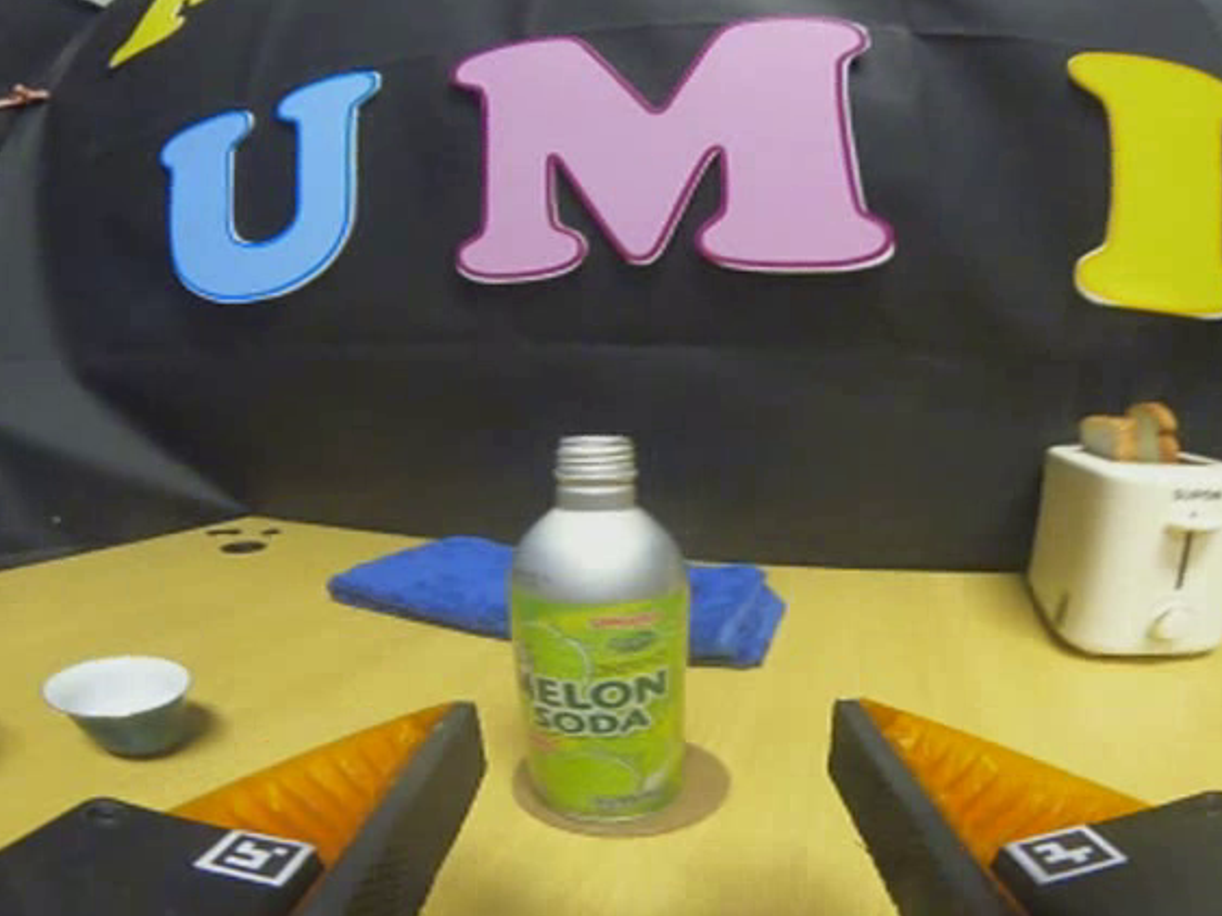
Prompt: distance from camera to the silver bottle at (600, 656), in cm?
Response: 25 centimeters

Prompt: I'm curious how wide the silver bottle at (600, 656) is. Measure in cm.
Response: 7 centimeters

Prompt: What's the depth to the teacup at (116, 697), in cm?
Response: 29 centimeters

